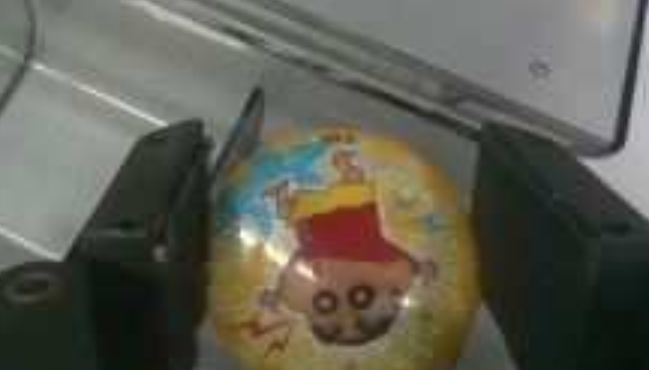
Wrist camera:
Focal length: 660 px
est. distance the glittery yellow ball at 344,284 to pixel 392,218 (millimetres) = 12
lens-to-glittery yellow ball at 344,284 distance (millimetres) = 85
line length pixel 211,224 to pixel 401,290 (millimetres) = 27
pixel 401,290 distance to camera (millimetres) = 86
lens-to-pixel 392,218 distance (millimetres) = 90
